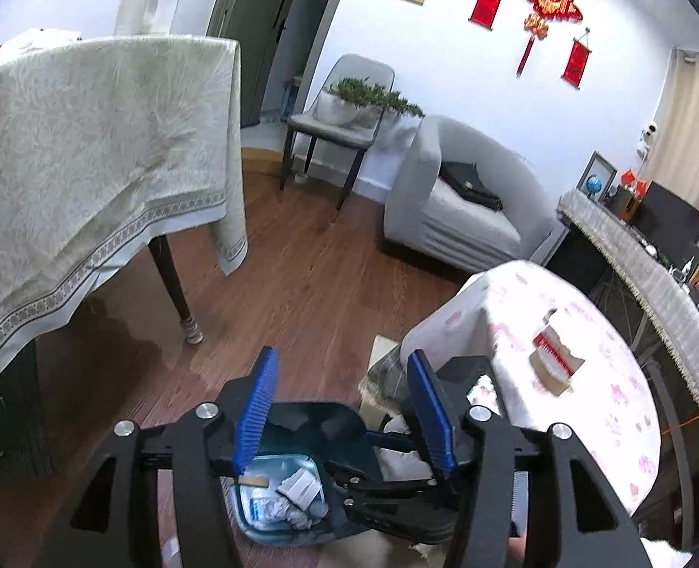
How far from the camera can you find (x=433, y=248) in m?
1.239

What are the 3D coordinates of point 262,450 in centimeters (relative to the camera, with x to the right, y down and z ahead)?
(-18.9, 37.1, 56.4)

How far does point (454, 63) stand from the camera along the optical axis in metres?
1.224

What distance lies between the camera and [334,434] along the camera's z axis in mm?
506

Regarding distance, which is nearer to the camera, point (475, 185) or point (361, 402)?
point (361, 402)

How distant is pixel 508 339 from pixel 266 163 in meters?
1.655

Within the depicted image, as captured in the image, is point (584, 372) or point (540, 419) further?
point (584, 372)

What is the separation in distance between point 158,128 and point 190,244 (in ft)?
2.750

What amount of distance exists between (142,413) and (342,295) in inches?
30.19

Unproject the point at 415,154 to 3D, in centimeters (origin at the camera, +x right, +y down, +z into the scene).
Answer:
(26.1, -50.4, 105.9)

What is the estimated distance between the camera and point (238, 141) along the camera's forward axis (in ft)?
1.362

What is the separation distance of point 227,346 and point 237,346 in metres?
0.029

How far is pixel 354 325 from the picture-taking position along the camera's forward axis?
97.6 cm

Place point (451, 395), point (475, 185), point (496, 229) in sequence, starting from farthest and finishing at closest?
1. point (475, 185)
2. point (496, 229)
3. point (451, 395)

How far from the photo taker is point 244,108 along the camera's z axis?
2.168 meters

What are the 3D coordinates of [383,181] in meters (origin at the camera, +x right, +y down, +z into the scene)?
(0.211, -0.628, 1.738)

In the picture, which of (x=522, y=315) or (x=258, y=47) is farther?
(x=258, y=47)

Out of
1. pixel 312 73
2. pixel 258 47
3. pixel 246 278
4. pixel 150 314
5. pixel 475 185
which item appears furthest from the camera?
pixel 258 47

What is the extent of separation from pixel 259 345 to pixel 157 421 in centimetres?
36.6

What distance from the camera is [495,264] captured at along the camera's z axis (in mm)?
1222

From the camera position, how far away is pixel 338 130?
1.243m

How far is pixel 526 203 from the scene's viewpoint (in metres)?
1.166

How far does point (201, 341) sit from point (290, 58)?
2824 mm
